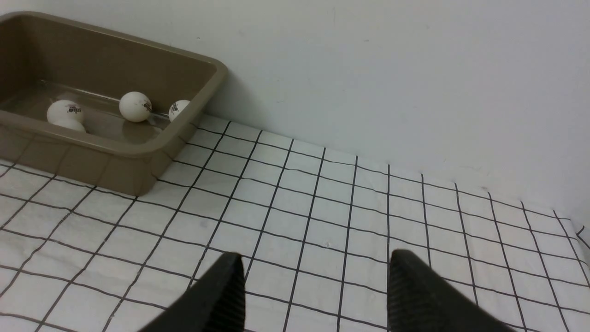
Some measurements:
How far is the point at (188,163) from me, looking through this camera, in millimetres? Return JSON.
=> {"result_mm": 523}
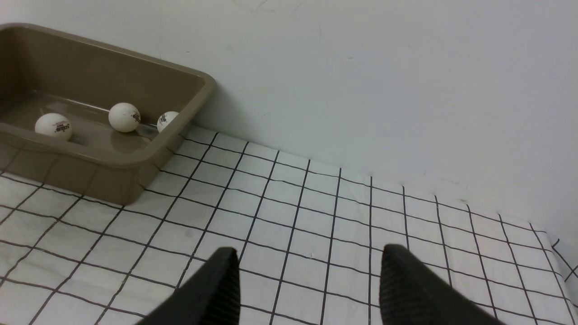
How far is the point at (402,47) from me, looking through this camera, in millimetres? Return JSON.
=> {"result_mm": 491}
